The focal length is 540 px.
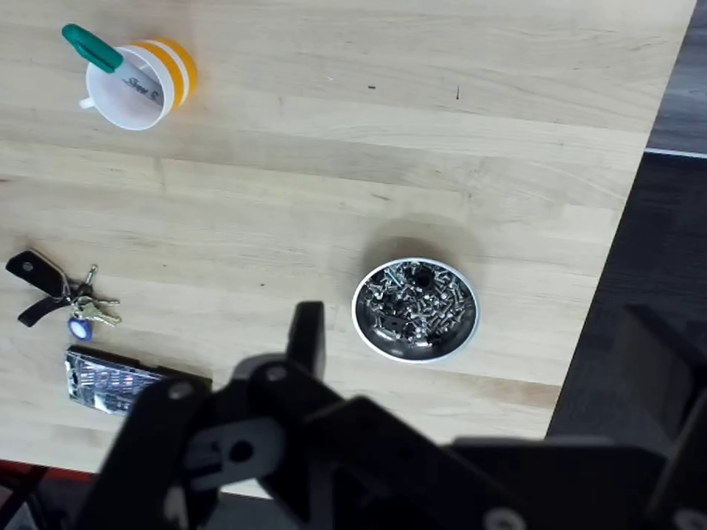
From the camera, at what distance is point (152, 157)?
0.616 m

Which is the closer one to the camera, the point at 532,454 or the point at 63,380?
the point at 532,454

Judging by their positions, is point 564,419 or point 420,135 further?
point 564,419

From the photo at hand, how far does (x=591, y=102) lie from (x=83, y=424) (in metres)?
0.840

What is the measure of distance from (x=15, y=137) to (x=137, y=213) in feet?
0.495

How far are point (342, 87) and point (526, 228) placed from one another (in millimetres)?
254

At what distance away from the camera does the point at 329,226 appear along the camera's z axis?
0.629 meters

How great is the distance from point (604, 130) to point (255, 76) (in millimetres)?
356

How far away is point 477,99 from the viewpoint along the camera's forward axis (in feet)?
1.759

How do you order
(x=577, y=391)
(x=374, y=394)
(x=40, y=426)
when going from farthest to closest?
(x=577, y=391) > (x=40, y=426) > (x=374, y=394)

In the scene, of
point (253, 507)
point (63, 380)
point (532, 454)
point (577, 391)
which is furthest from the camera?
point (253, 507)

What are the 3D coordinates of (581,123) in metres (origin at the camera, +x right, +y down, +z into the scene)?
(0.228, -0.142, 0.534)

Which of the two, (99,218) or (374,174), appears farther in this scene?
(99,218)

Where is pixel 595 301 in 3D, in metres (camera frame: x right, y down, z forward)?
(0.759, 0.114, 1.671)

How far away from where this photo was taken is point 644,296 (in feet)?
5.368

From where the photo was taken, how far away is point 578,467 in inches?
3.55

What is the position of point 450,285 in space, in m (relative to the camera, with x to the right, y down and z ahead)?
(0.111, 0.024, 0.615)

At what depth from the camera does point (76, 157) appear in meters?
0.628

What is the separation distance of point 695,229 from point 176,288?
144.9cm

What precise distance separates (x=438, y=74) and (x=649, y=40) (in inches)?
7.63

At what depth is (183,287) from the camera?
2.301ft

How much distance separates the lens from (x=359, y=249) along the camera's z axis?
640mm

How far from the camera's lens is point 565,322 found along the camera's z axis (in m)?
0.654
